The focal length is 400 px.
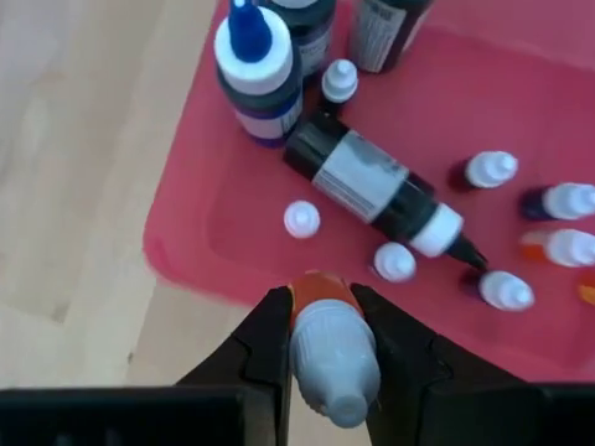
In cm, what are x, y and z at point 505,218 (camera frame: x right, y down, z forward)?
(11.9, -0.2, 23.6)

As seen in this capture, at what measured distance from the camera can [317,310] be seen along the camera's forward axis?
0.09 m

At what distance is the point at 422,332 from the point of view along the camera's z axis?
7.7 cm

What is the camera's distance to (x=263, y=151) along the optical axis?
0.24 m

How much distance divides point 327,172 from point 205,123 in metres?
0.09

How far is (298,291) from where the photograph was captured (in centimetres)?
9.9

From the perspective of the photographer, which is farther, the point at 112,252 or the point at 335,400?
the point at 112,252

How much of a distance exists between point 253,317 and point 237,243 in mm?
155

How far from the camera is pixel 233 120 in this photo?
0.24m

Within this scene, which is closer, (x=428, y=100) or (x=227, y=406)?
(x=227, y=406)

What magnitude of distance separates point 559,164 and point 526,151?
2.0 cm

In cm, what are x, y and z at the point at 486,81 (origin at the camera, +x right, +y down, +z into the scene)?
(11.0, -8.3, 24.0)

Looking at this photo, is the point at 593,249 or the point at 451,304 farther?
the point at 451,304

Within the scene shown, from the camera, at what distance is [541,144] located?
0.24m

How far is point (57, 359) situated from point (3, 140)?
14.1cm

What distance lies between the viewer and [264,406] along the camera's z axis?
4.9 centimetres

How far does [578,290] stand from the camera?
233 millimetres
